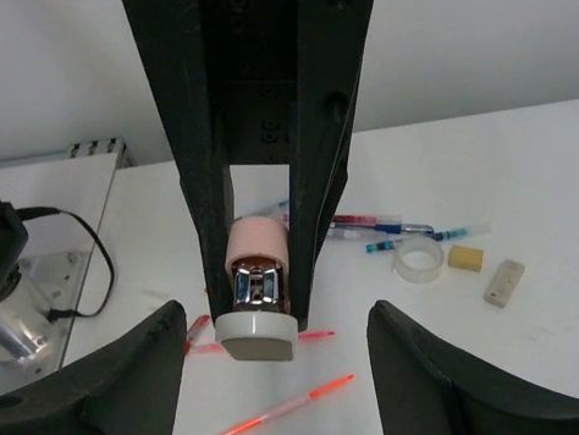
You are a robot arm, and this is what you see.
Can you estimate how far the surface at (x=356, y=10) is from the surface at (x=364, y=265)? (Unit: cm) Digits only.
40.8
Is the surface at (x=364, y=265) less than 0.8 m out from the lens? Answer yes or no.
yes
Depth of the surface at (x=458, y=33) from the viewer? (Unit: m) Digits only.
0.696
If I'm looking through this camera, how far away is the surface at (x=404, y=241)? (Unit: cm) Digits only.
52.5
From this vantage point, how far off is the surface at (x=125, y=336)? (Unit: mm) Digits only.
111
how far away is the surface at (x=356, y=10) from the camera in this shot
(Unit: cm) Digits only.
13.6
